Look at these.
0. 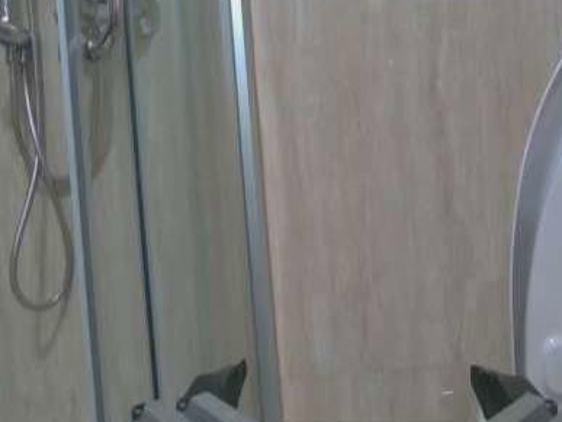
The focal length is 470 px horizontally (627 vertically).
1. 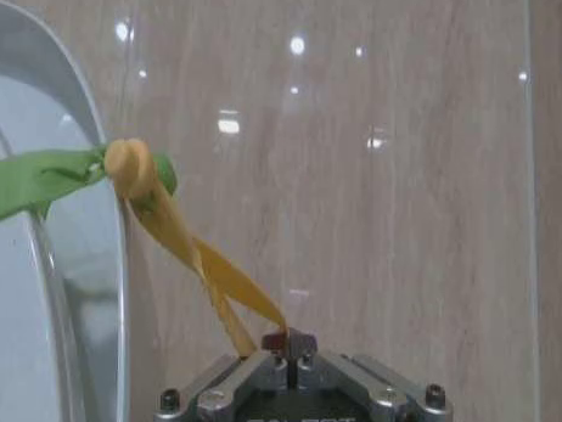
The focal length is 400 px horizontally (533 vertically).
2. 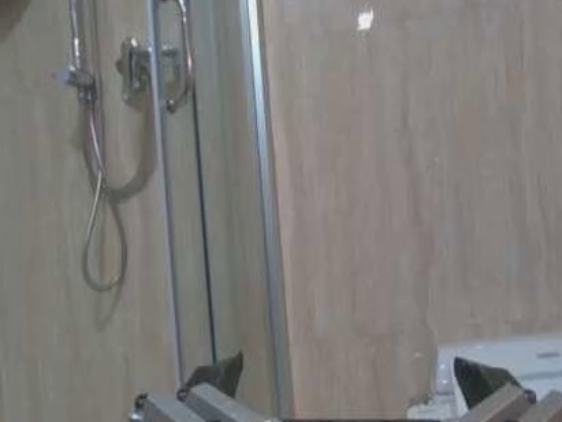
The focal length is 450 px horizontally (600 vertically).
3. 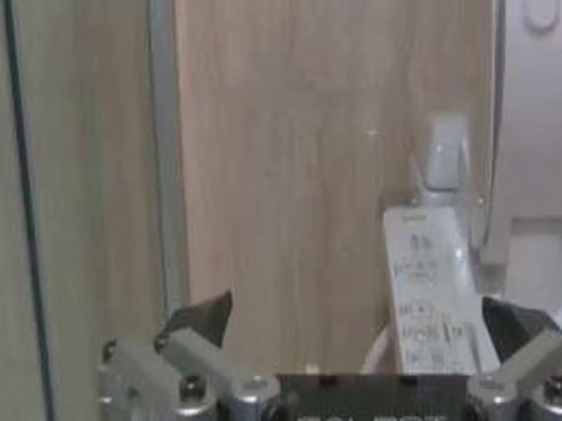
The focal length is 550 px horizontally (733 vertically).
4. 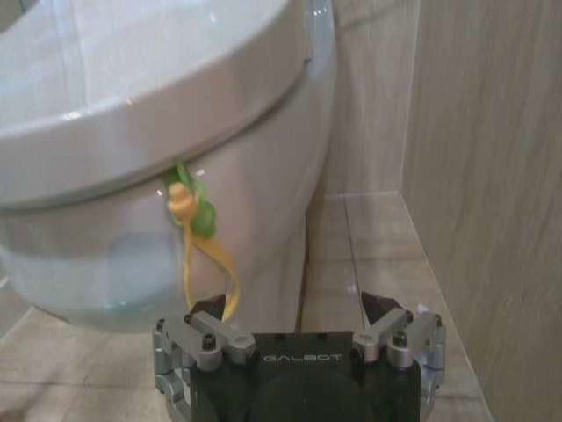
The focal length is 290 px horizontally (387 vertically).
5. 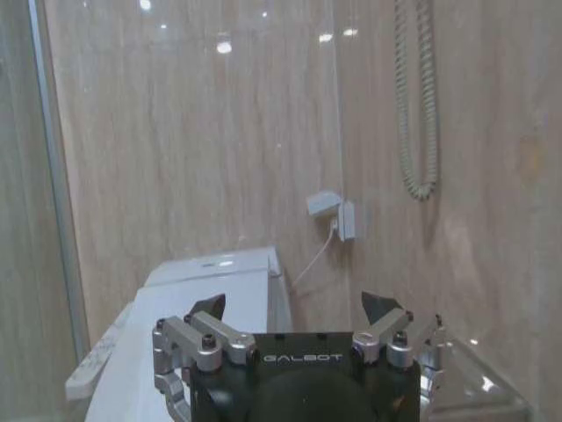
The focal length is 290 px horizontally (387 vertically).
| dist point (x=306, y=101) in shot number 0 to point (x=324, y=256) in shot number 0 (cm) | 23.8 |
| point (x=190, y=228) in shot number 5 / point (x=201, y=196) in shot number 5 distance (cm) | 9.3 |
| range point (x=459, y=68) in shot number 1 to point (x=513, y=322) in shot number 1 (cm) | 30.6 |
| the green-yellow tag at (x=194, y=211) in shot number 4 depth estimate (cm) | 19.6 |
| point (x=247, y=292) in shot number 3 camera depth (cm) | 89.2 |
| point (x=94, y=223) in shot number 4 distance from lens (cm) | 19.0 |
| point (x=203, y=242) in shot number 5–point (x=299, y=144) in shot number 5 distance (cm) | 42.7 |
